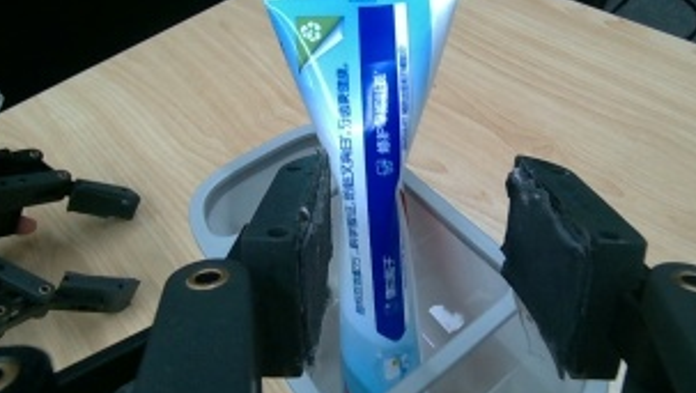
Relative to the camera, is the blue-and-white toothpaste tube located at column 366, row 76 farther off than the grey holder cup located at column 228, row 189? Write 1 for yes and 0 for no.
0
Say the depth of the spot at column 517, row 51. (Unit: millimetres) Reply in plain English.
Roughly 404 millimetres from the viewpoint.
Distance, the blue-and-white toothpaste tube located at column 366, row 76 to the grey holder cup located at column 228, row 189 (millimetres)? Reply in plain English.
About 86 millimetres, straight-line.
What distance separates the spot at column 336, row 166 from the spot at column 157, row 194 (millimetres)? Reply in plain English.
The distance is about 251 millimetres.
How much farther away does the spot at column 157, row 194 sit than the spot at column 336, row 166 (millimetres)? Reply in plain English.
214 millimetres behind.
